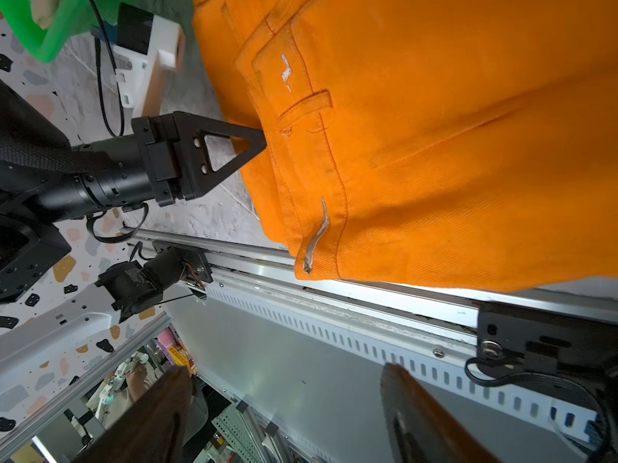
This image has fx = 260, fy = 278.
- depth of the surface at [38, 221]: 20 cm.
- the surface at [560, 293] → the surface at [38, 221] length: 40 cm.
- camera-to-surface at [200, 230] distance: 44 cm.
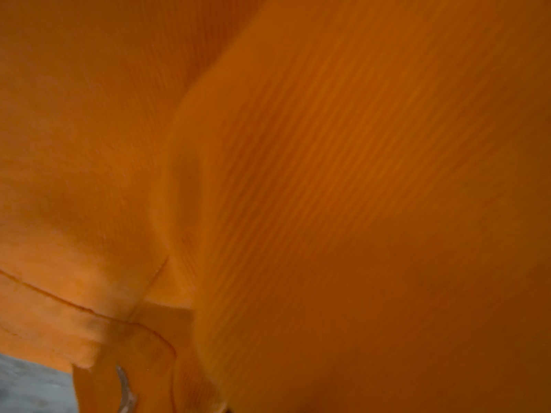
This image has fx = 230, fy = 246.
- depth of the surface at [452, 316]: 6 cm.
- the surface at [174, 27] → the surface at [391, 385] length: 11 cm.
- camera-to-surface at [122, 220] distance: 9 cm.
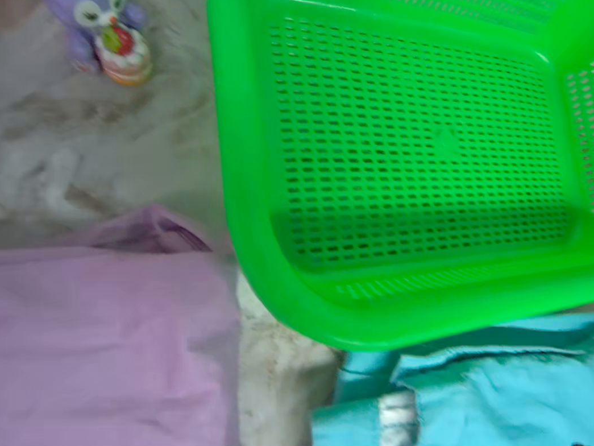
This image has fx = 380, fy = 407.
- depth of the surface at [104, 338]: 19 cm.
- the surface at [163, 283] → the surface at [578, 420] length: 30 cm.
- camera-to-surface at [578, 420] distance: 24 cm.
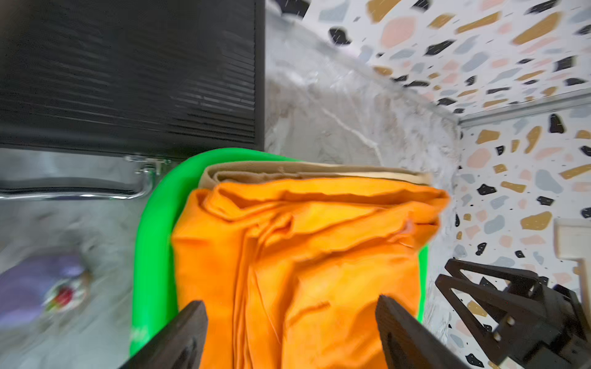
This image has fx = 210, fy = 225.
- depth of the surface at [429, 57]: 38 cm.
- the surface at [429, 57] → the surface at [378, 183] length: 34 cm.
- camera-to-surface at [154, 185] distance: 20 cm.
